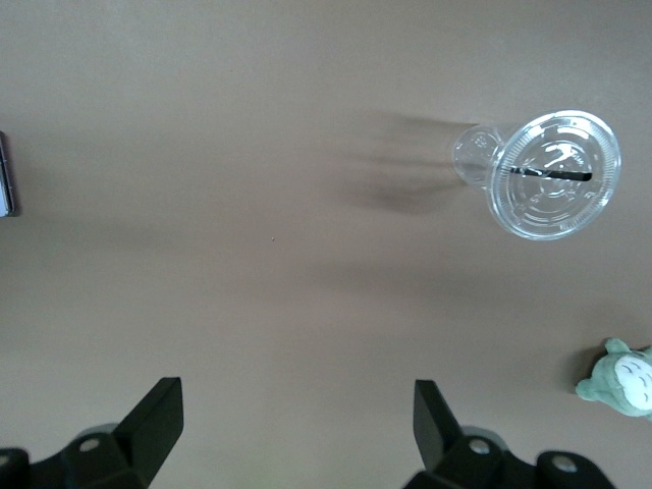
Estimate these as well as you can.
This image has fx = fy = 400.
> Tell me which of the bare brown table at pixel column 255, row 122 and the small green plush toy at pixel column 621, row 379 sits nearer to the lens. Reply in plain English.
The nearer one is the bare brown table.
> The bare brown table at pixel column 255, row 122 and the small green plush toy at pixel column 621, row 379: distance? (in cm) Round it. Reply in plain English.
Best guess: 53 cm.
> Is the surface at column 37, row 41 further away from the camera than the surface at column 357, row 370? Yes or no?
No.
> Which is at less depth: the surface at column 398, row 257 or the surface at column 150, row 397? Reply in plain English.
the surface at column 150, row 397
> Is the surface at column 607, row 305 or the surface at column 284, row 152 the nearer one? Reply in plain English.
Looks like the surface at column 284, row 152.
